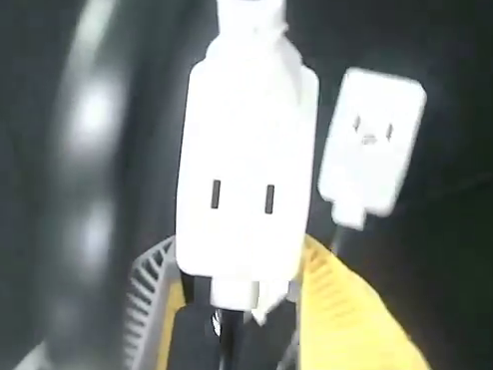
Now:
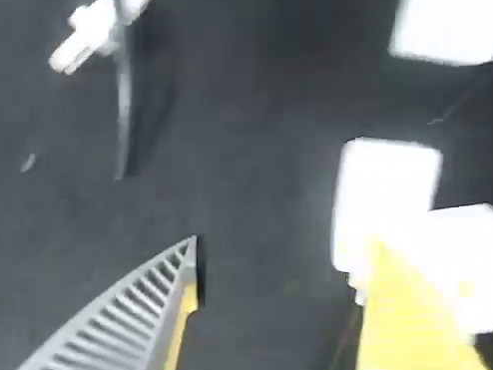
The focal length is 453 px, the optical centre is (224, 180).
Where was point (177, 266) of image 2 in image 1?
on the gripper
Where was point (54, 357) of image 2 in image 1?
on the gripper
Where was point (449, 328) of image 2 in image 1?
on the gripper
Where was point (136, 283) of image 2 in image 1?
on the gripper
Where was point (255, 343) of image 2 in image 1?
out of view
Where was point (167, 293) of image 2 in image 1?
on the gripper
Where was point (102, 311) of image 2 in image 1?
on the gripper
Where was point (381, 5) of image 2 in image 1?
out of view
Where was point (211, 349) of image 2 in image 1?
out of view
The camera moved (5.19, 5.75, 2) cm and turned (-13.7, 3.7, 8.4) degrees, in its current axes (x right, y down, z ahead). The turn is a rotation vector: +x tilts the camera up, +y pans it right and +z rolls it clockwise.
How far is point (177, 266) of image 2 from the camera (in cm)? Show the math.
Same point in image 1: it moves with the camera, so can't triangulate
Depth by eye: about 11.7 cm
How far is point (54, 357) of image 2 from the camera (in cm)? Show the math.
Same point in image 1: it moves with the camera, so can't triangulate
Depth by eye: about 8.3 cm
